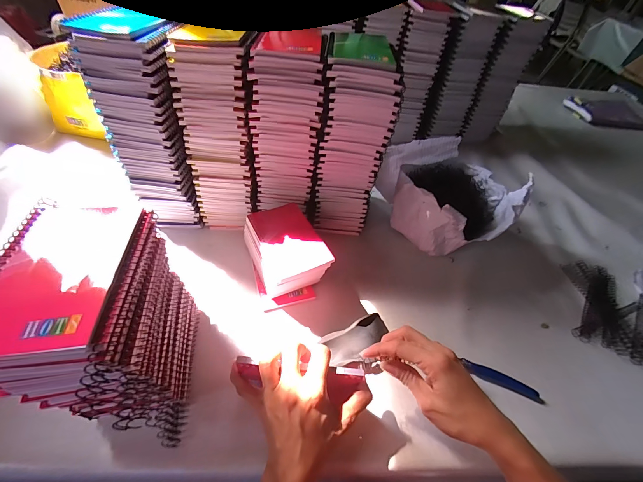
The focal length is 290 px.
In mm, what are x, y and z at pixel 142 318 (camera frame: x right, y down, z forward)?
(-145, 63, 232)

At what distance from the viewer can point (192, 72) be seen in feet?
1.15

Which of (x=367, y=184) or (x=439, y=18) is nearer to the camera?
(x=367, y=184)

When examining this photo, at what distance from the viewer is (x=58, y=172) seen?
0.60m

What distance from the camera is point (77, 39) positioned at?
319 mm

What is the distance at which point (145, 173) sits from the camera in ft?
1.44

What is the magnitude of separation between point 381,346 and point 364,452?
12.5 cm

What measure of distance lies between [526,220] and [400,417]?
485mm

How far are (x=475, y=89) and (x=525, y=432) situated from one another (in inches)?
28.03

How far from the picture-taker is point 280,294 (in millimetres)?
429

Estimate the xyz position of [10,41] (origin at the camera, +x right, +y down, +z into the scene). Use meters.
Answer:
(-0.727, -0.468, 0.671)

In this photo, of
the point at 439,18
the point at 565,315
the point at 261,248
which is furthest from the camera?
the point at 439,18

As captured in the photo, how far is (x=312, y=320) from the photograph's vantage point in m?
0.41

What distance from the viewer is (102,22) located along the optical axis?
0.33 metres

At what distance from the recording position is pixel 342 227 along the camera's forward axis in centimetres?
52.3

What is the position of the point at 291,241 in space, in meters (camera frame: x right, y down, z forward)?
(-0.043, 0.001, 0.407)

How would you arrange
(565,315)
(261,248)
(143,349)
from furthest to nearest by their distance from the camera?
(565,315) → (261,248) → (143,349)

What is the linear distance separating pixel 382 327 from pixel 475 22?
0.68 metres

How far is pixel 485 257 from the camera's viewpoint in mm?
518

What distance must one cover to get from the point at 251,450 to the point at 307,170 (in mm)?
364

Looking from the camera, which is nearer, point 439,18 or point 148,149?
point 148,149

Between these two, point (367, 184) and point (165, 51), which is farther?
point (367, 184)

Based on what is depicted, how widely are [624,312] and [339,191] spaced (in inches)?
19.24
